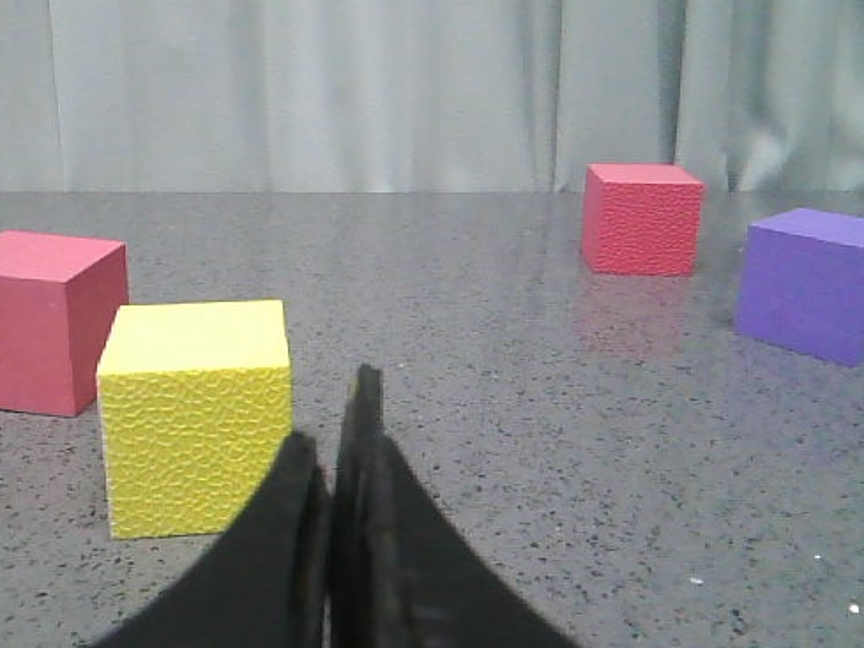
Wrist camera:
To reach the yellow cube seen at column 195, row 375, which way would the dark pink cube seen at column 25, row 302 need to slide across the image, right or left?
right

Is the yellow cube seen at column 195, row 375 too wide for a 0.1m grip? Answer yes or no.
no

